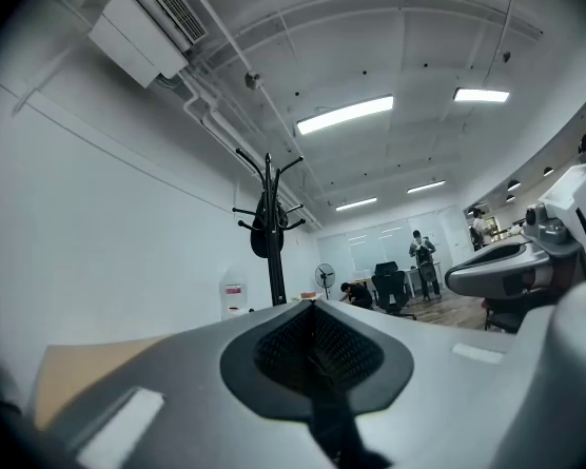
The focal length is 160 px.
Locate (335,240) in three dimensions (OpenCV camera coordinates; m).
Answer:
(1.396, 0.215, 5.076)

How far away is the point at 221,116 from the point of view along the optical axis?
135.0cm

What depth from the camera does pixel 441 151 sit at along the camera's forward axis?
310.6 centimetres

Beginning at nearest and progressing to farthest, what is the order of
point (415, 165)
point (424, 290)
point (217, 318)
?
point (217, 318), point (424, 290), point (415, 165)

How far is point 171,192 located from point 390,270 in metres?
2.932

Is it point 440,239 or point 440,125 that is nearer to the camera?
point 440,125

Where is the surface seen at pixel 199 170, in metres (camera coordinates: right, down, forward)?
(-1.167, -0.776, 1.755)

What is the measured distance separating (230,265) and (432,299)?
13.869 ft

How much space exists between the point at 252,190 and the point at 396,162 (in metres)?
4.001

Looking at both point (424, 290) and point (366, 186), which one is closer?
point (424, 290)

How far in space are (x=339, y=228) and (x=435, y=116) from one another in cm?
408.8

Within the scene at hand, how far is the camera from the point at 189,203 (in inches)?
61.89

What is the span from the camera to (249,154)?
194.2 centimetres

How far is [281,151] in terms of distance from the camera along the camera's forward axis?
3.065 metres

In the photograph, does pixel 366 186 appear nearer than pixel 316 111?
No

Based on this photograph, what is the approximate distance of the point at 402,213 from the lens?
449.0 centimetres

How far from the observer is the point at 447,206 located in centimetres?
392.8

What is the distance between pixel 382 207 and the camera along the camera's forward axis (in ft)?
15.610

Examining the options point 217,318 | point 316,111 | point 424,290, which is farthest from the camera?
point 424,290

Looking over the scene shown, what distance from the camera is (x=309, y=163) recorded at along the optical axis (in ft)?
11.891

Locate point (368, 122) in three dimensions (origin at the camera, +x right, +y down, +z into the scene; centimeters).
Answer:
(145.4, -222.0, 250.7)

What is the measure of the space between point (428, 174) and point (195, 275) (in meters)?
6.307

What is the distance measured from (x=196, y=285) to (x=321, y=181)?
399.6cm
